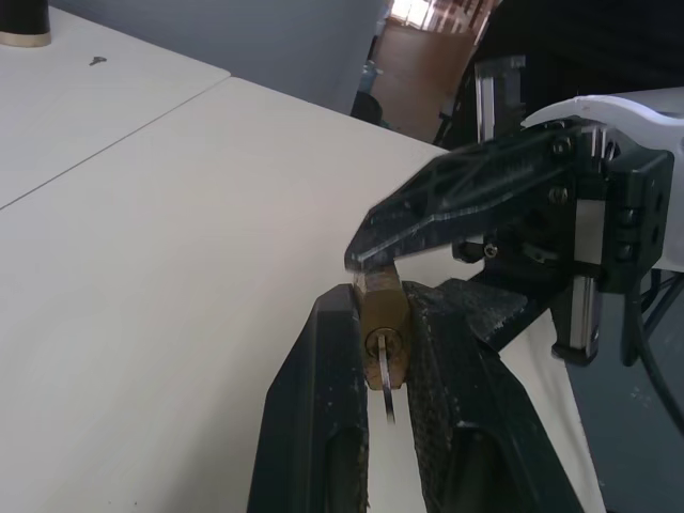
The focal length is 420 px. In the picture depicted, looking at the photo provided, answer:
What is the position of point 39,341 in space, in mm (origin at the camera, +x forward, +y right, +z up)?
(199, -144, -40)

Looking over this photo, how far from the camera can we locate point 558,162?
11.5 centimetres

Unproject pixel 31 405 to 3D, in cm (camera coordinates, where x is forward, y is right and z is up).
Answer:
(17.7, -13.1, -6.2)

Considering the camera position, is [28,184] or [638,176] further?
[28,184]

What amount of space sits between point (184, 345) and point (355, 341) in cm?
16.7

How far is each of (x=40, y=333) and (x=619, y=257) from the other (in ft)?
0.793

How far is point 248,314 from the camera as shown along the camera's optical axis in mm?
243

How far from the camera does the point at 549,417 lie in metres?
0.247

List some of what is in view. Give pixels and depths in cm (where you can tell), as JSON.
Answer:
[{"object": "key", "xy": [387, 404]}, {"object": "brass padlock", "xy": [383, 326], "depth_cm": 8.6}]

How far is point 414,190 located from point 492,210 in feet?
0.067

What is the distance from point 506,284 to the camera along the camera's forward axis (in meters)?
0.126

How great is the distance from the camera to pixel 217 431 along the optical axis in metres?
0.189

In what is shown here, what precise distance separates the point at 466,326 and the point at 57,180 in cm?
31.4

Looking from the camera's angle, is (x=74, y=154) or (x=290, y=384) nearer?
(x=290, y=384)

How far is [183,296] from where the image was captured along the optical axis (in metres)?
0.242

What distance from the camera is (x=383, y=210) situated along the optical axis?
0.300 feet

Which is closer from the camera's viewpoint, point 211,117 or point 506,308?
point 506,308

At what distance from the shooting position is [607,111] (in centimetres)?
12.6
